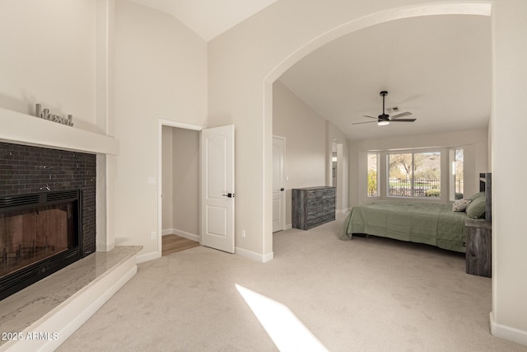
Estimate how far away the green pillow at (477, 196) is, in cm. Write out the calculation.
Opposite edges: (469, 198), (484, 192)
True size ≈ 28.5 cm
Size in the image = √((484 - 469)² + (198 - 192)²) = 16 px
Focal length ≈ 250 px
Depth = focal length · true size / size in the image = 250 · 28.5 / 16 = 445.3 cm
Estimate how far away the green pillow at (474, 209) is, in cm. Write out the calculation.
Opposite edges: (476, 197), (476, 218)
True size ≈ 30.0 cm
Size in the image = 218 - 197 = 21 px
Depth = focal length · true size / size in the image = 250 · 30.0 / 21 = 357.1 cm
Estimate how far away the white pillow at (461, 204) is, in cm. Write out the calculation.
Opposite edges: (452, 210), (472, 199)
True size ≈ 38.3 cm
Size in the image = √((472 - 452)² + (210 - 199)²) = 23 px
Depth = focal length · true size / size in the image = 250 · 38.3 / 23 = 416.3 cm
